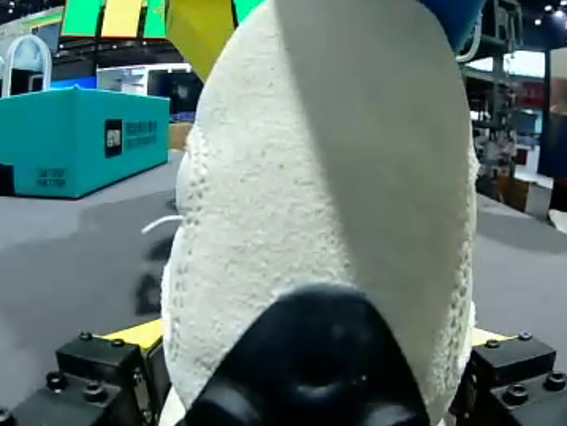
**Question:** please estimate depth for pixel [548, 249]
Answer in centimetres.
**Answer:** 25.8 cm

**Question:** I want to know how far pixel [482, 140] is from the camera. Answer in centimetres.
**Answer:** 246.0 cm

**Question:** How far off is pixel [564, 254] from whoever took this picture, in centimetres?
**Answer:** 24.2 cm

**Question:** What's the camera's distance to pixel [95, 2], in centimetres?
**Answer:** 427.3 cm

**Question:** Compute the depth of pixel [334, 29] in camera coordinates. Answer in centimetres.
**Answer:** 6.0 cm

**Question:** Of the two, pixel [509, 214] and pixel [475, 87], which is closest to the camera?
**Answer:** pixel [509, 214]

